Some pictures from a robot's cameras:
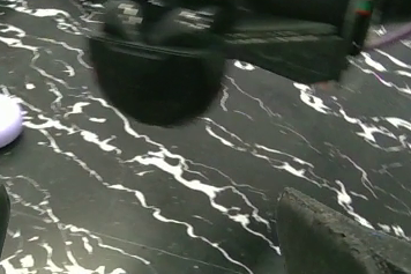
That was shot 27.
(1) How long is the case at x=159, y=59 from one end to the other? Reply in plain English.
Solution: 4.0cm or so.
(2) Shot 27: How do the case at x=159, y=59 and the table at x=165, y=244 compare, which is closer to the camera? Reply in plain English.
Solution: The case is in front.
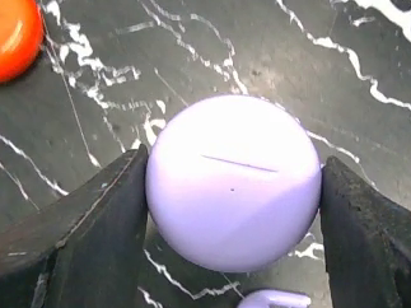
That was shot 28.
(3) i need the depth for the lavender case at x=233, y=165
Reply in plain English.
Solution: Looks like 12.9cm.
